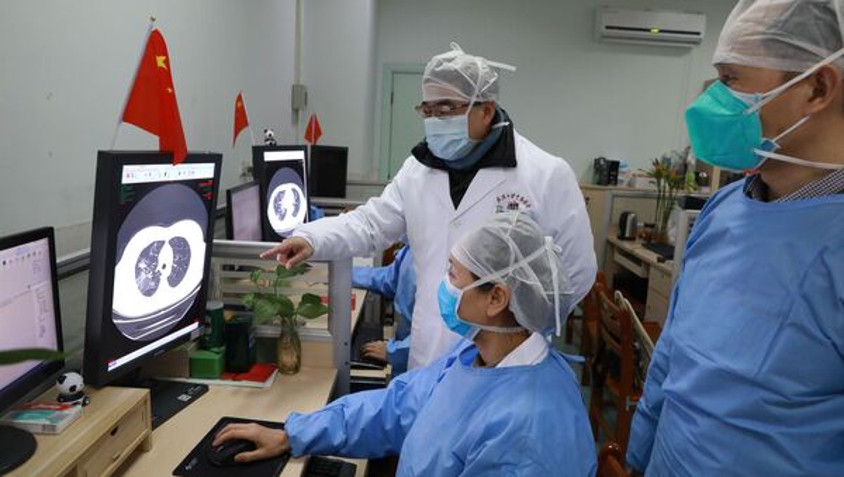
Question: Based on this photo, what's the distance between the third computer monitor seen at (x=282, y=189) and the computer monitor seen at (x=146, y=258)? No need to be exact.
Answer: Between the third computer monitor seen at (x=282, y=189) and the computer monitor seen at (x=146, y=258), the distance is 1.1 m.

Question: which is bigger between the computer monitor seen at (x=146, y=258) and the third computer monitor seen at (x=282, y=189)
Answer: Comparing the real dimensions of the computer monitor seen at (x=146, y=258) and the third computer monitor seen at (x=282, y=189), the bigger is the computer monitor.

